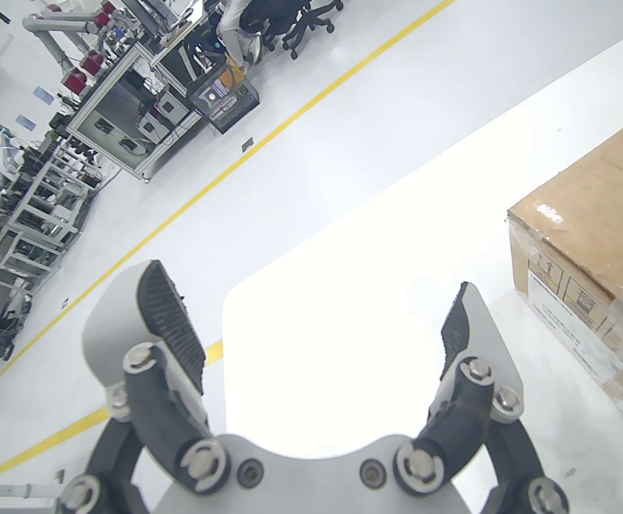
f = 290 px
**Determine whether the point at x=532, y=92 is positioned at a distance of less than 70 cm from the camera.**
no

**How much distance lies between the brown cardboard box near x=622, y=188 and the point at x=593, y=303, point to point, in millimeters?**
Approximately 82 mm.

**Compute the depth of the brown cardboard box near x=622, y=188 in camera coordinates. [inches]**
It's about 7 in away.

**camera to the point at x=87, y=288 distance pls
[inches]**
115 in.

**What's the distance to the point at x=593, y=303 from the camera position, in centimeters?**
Approximately 18 cm.

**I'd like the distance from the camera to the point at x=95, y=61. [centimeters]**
It's roughly 310 cm from the lens.

